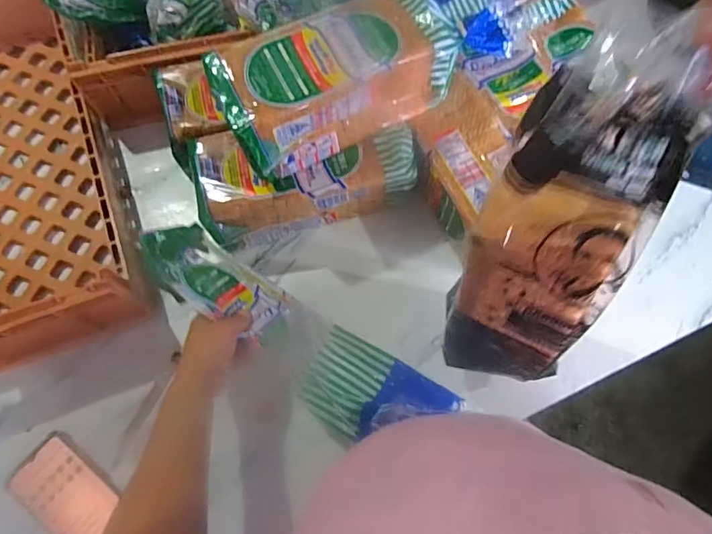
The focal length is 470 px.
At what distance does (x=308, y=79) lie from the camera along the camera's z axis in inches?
20.11

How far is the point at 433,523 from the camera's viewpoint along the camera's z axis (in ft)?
0.816

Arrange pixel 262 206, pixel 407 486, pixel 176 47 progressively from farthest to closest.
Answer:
pixel 176 47 → pixel 262 206 → pixel 407 486

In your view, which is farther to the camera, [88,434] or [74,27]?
[74,27]

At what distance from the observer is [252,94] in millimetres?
501

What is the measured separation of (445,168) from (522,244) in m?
0.265

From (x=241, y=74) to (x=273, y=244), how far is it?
0.777 feet

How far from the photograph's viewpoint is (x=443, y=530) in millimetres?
245

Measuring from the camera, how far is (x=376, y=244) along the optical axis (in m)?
0.670

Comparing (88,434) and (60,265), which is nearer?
(88,434)

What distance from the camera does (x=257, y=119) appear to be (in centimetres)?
49.6

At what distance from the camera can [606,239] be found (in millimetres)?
318

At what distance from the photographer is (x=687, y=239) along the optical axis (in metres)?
0.659

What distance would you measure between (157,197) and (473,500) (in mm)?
606

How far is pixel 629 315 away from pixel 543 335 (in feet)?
0.970

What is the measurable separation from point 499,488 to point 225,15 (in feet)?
2.330

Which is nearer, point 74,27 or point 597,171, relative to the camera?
point 597,171

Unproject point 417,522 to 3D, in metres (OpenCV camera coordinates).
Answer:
(0.033, 0.136, 0.249)

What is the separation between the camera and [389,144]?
1.931 ft

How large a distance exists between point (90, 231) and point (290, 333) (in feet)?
1.067

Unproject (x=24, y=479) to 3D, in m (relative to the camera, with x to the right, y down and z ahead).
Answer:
(-0.380, 0.244, 0.560)

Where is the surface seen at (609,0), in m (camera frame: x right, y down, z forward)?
(0.475, -0.498, 0.857)

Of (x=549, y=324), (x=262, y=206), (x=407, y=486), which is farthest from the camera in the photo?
(x=262, y=206)
